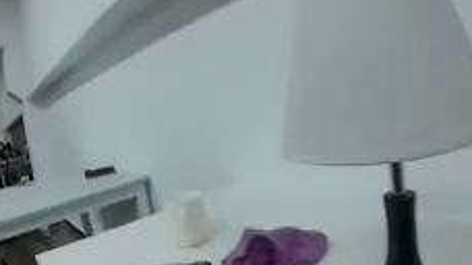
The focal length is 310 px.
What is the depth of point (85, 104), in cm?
184.1
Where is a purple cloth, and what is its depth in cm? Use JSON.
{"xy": [261, 255], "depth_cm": 42.6}
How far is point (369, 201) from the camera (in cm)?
62.1
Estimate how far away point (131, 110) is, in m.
1.410
